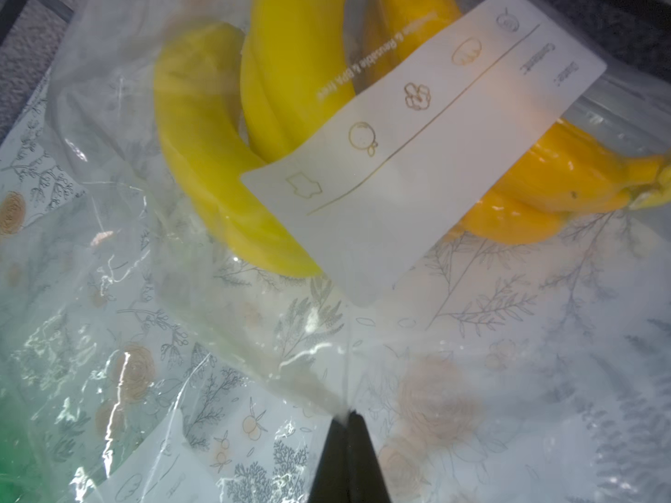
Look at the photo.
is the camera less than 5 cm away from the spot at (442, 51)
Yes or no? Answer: no
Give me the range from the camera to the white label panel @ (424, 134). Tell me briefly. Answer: Estimated at 12.0 cm.
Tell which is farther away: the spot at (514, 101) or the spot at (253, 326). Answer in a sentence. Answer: I'd go with the spot at (253, 326).
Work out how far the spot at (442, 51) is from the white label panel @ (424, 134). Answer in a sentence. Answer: The distance is about 3.5 cm.
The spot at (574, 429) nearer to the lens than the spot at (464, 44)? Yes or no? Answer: no
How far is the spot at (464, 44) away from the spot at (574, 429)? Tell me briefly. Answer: Approximately 17.8 cm.
